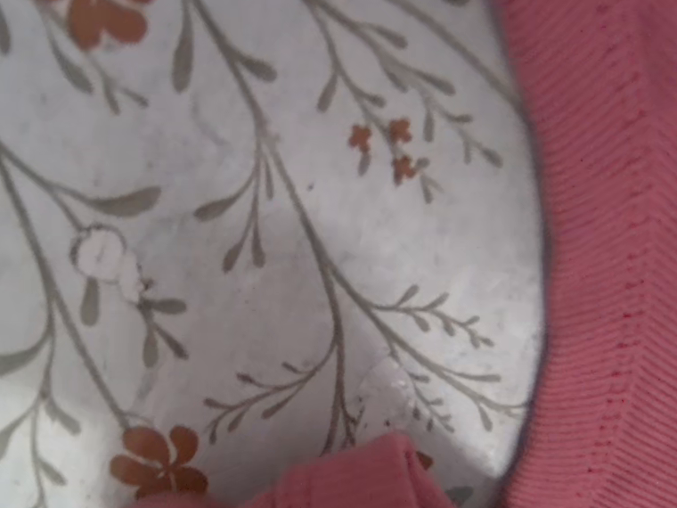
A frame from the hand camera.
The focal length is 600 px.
point x=632, y=26 distance from lens: 10 cm
real distance point x=193, y=233 to point x=649, y=371: 9 cm
distance from camera to point x=576, y=6: 10 cm
depth to point x=649, y=371: 12 cm
point x=557, y=92 observed depth: 10 cm
point x=145, y=384 range from camera: 10 cm
